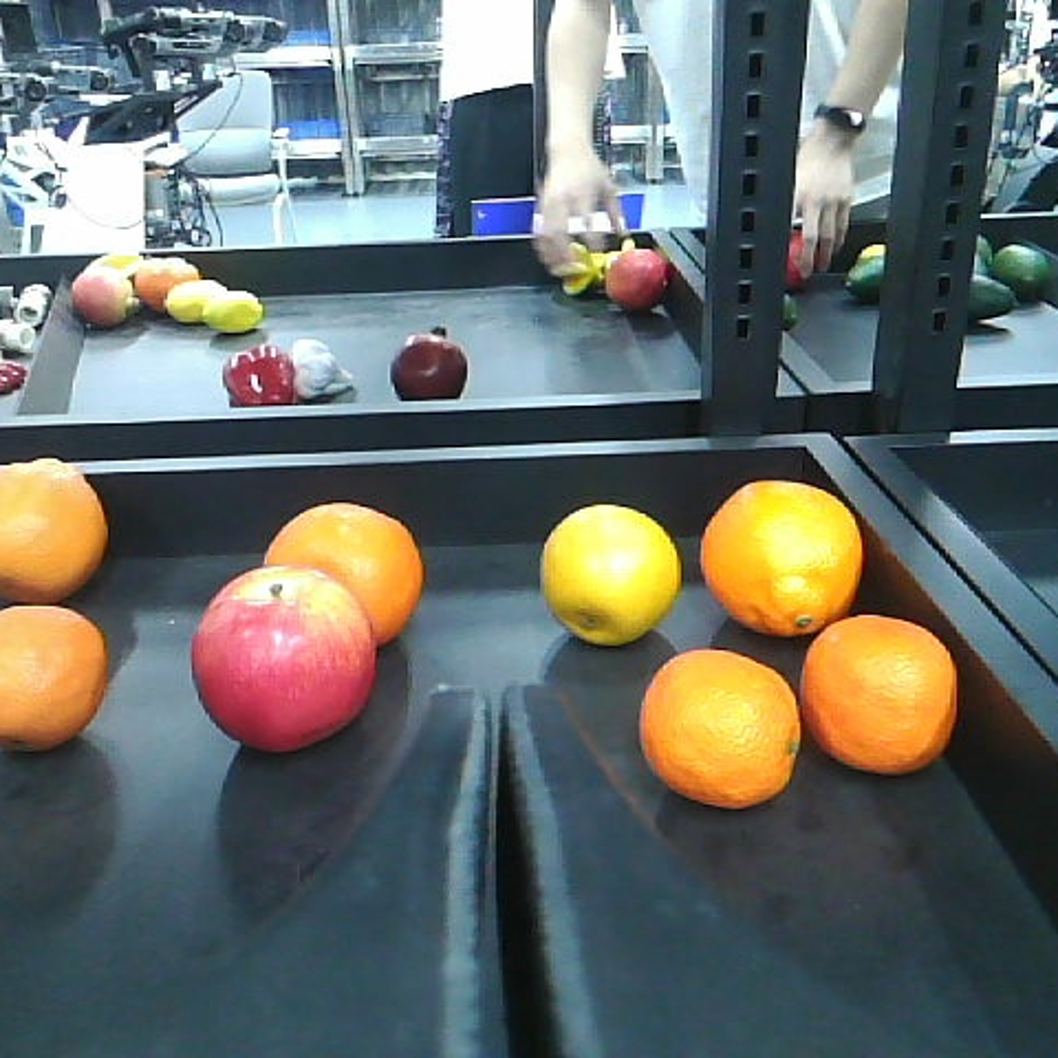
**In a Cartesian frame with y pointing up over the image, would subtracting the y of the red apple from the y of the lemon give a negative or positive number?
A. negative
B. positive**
A

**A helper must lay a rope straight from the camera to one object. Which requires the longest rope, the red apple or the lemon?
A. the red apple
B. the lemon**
A

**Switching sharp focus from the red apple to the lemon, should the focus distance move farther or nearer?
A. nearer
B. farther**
A

